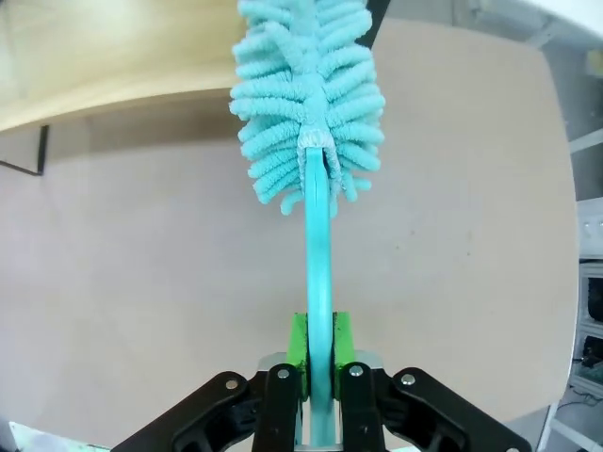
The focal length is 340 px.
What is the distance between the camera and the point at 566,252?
1.332 feet

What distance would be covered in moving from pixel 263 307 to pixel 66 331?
278mm

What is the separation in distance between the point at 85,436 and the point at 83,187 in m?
0.361

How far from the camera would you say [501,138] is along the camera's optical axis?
406mm

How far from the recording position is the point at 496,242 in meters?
0.400

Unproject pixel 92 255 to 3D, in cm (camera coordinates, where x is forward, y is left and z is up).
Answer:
(37.7, 26.2, -2.9)

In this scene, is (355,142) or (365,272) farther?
(365,272)

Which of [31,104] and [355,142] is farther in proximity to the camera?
[31,104]

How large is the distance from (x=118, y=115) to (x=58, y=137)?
10.1 cm

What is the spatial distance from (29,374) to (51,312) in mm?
125

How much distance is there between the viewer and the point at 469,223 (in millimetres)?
399

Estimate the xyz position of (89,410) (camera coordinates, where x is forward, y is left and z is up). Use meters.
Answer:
(0.368, 0.296, -0.250)

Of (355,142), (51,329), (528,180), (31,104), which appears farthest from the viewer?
(528,180)

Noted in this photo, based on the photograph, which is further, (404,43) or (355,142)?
(404,43)

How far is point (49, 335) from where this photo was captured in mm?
370

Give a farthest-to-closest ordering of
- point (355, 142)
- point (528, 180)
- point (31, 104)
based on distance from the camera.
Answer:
point (528, 180), point (31, 104), point (355, 142)

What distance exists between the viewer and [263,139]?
13.7 centimetres

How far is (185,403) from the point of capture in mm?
90

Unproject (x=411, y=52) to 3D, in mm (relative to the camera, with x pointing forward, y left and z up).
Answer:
(404, -153, 247)

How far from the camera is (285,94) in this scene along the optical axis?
132 mm

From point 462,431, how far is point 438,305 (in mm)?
344

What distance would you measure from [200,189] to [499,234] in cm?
38.7

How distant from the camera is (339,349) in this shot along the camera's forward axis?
0.380ft
